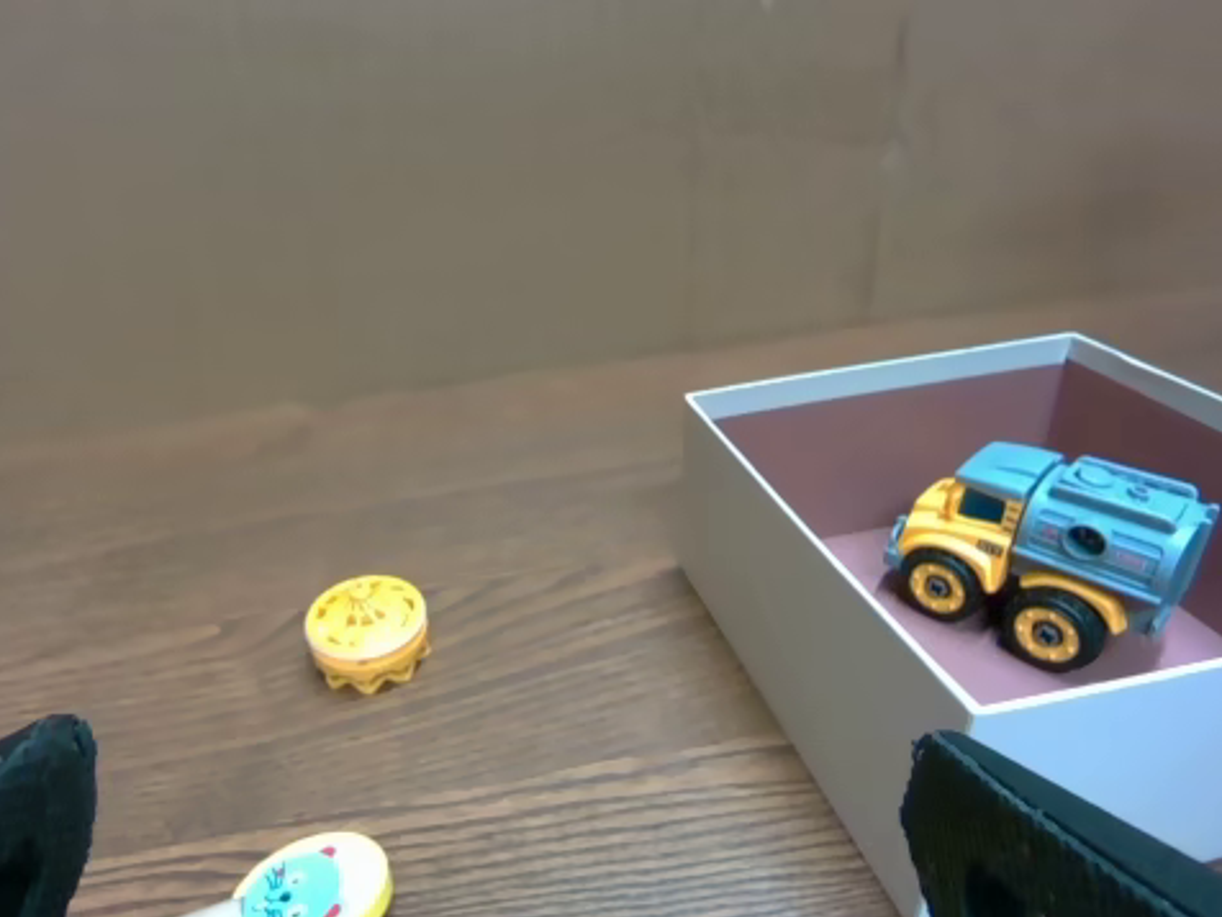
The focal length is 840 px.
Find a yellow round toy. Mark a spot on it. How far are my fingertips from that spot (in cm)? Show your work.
Where the fingertips would meet: pixel (497, 760), depth: about 9.5 cm
Yellow round toy: pixel (368, 617), depth: about 34.8 cm
Forward = object depth - fingertip depth = 34.8 - 9.5 = 25.3 cm
Right of the fingertips: about -5.6 cm
Down from the fingertips: about 3.0 cm
Straight-line distance = sqrt(forward^2 + right^2 + down^2) = sqrt(25.3^2 + (-5.6)^2 + 3.0^2) = 26.1 cm
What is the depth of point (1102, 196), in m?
0.627
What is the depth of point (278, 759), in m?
0.317
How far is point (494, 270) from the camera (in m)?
0.578
